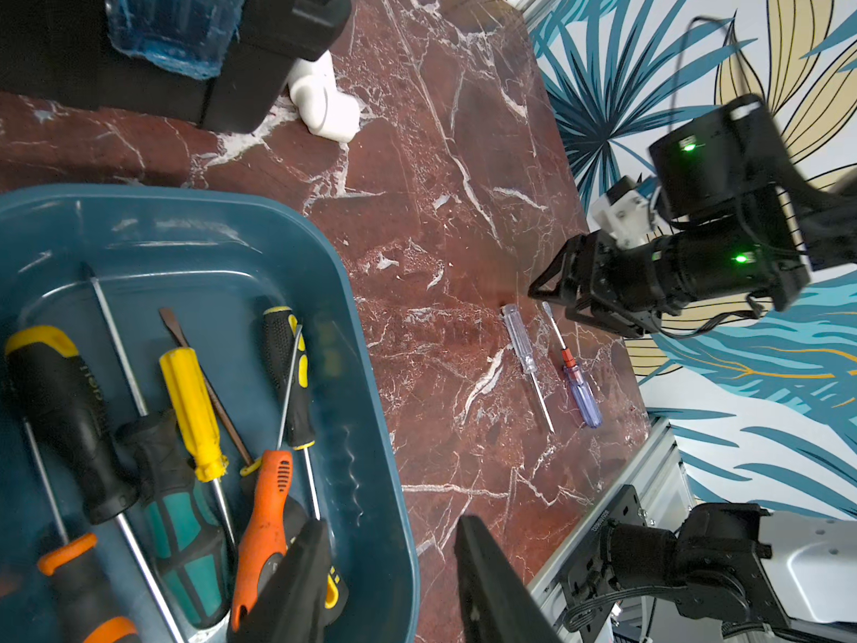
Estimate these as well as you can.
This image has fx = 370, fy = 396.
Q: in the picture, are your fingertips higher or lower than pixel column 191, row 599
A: Higher.
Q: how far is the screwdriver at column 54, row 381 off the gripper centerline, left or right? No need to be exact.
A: Left by 0.14m.
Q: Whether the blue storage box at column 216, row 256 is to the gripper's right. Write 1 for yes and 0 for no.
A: 0
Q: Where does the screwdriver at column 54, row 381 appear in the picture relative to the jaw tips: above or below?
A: Above.
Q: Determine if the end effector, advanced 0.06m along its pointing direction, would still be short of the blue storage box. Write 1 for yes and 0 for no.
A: 1
